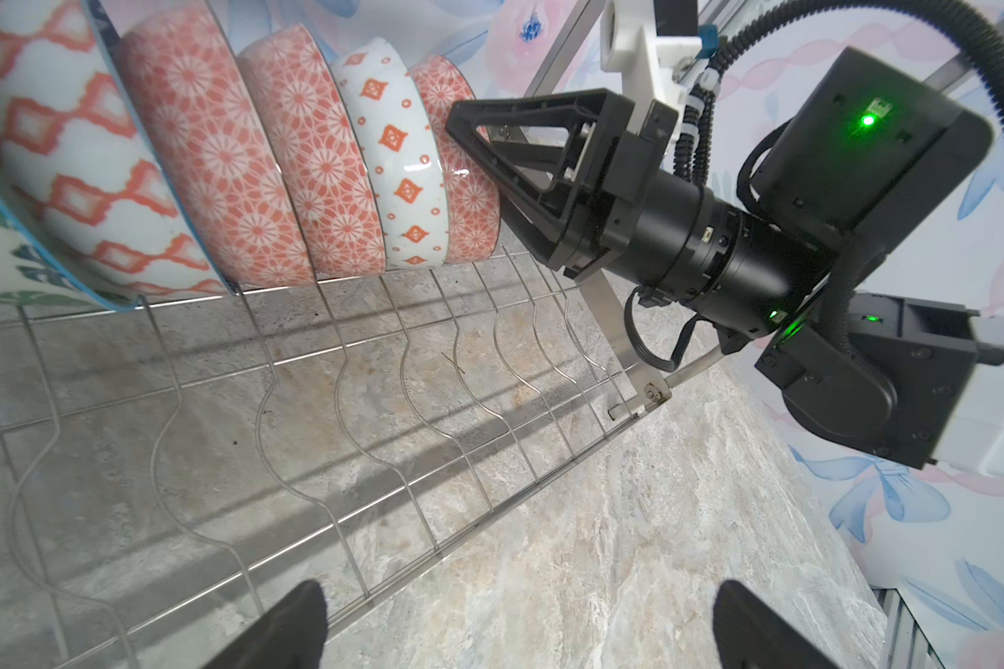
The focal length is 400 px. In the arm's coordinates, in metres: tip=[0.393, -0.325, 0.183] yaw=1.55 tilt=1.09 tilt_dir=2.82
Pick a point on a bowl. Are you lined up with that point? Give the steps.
Bowl: pixel (283, 66)
Spot straight below the gripper: (365, 620)
Offset right in the picture: about -0.098 m
Offset up in the picture: about 0.187 m
Picture right, in the arm's axes = (cos(yaw), sin(yaw)) = (cos(1.55), sin(1.55)) = (0.021, 1.000)
Picture up, in the arm's axes = (-sin(yaw), cos(yaw)) = (-1.000, 0.021)
Move = offset right * picture right + offset up * picture up = -0.098 * (0.021, 1.000) + 0.187 * (-1.000, 0.021) = (-0.189, -0.094) m
New position = tip + move = (0.393, -0.325) + (-0.189, -0.094) = (0.204, -0.419) m
Length of the move = sqrt((-0.189)^2 + (-0.094)^2) = 0.211 m
Lined up (within 0.02 m)? 0.211 >= 0.02, so no
